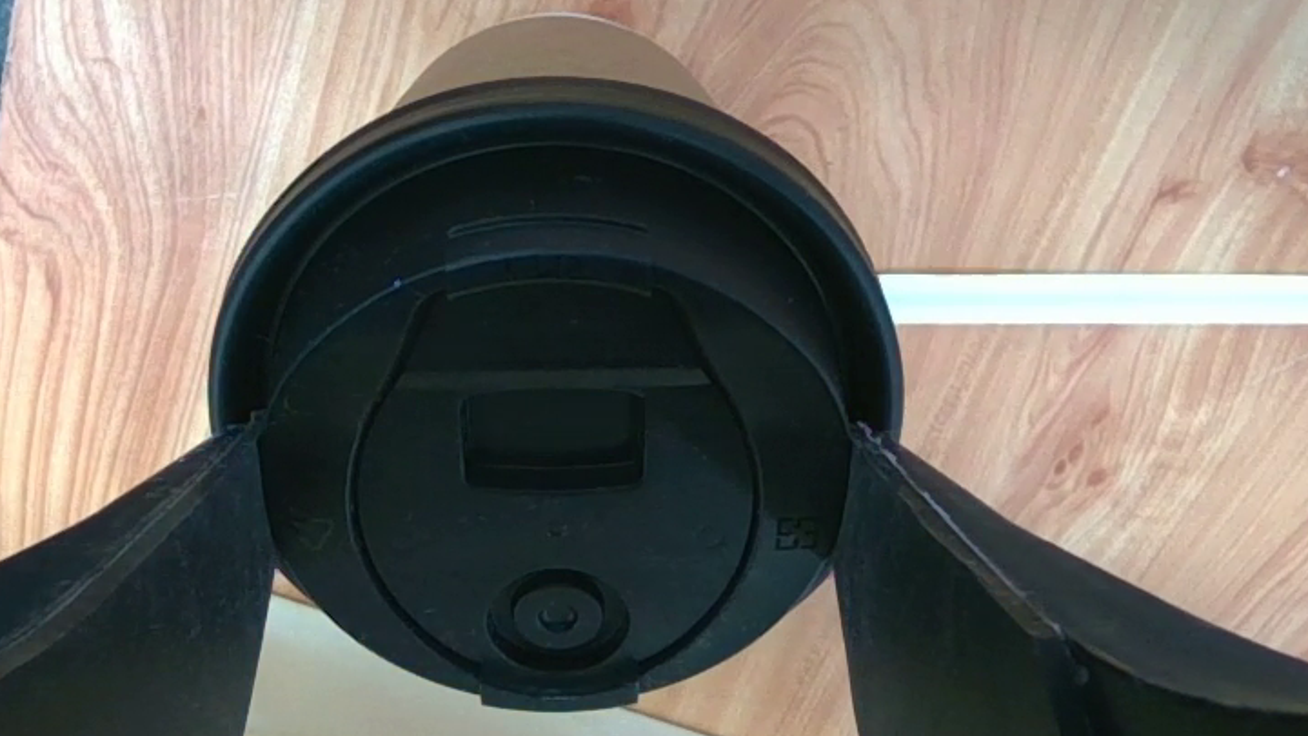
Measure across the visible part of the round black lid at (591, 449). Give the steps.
Real size ≈ 8.2 cm
Edge pixels: (430, 99), (694, 671)
Apparent size = √((694 - 430)² + (671 - 99)²) = 630 px
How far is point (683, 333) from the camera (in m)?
0.13
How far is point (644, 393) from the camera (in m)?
0.14
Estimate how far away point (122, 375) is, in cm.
27.0
